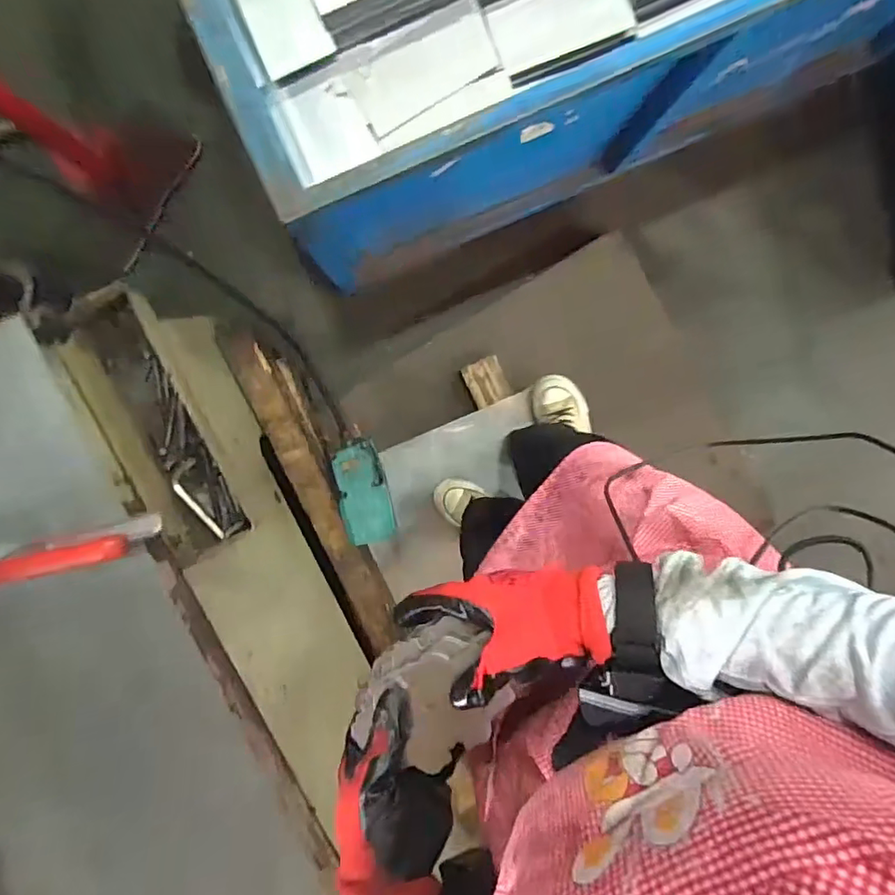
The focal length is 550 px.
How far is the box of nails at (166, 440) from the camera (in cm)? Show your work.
Edges: (84, 301), (216, 544)
Physical size ≈ 30.7 cm
Size in the image = √((216 − 84)² + (544 − 301)²) = 277 px
Depth = focal length × physical size ÷ size in the image = 550 × 30.7 ÷ 277 = 61.0 cm
